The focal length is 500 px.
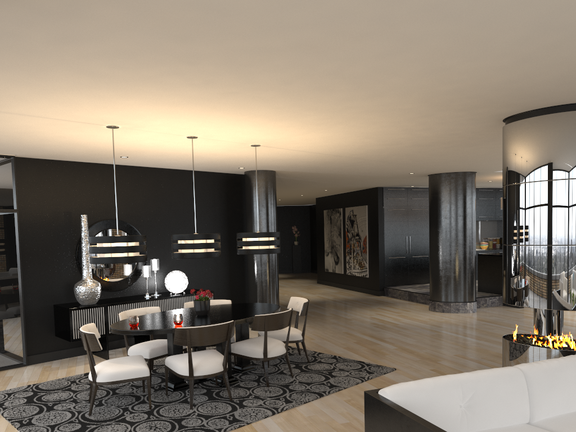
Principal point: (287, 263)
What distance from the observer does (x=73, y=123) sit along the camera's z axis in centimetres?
464

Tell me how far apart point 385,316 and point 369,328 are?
1.15m

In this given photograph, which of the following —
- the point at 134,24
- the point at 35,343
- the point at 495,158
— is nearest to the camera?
the point at 134,24

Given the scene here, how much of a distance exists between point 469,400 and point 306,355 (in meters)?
3.51

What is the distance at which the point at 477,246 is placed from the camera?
14397mm

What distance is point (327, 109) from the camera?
14.3 feet

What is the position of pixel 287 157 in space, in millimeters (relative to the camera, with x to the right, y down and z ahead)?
(-4, -1516, 7077)

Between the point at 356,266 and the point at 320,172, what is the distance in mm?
4853

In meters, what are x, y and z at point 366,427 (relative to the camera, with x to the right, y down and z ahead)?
(0.45, 0.94, 2.84)

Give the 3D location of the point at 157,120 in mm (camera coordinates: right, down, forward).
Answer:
(-1216, -1329, 4618)

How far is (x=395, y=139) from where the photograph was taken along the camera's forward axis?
19.4 feet

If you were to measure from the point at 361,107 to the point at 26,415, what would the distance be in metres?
4.18

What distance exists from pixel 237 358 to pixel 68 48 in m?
4.02

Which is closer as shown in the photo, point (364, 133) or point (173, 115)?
point (173, 115)

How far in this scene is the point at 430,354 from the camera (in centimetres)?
661

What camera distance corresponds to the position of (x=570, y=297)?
4.48 m

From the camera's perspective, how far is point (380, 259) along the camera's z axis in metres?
12.5

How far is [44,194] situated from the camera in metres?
6.67

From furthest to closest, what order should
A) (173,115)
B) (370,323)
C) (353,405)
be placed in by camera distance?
(370,323), (353,405), (173,115)

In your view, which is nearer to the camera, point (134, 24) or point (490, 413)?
point (134, 24)

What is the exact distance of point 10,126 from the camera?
4688 millimetres

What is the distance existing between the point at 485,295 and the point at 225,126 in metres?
7.63

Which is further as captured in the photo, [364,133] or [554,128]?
[364,133]
